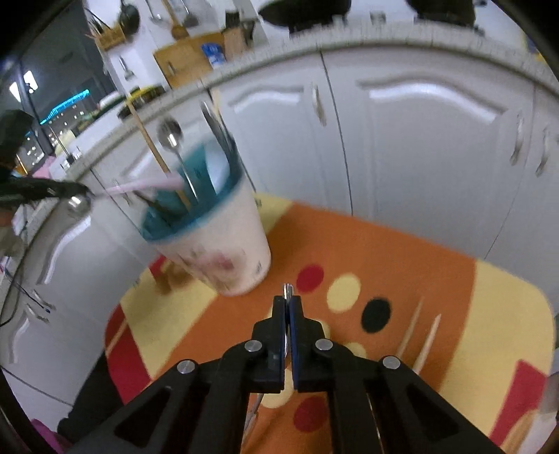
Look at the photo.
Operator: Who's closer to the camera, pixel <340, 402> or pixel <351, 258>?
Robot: Pixel <340, 402>
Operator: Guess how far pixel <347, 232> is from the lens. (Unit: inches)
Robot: About 9.9 inches
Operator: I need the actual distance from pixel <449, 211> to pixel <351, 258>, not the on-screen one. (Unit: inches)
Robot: About 15.2 inches
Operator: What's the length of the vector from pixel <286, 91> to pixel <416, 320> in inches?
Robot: About 21.8 inches
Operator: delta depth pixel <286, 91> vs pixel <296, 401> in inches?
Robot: About 11.4 inches
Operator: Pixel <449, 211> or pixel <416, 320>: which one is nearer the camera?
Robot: Pixel <416, 320>
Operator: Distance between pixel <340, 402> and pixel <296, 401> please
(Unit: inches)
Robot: About 5.3 inches
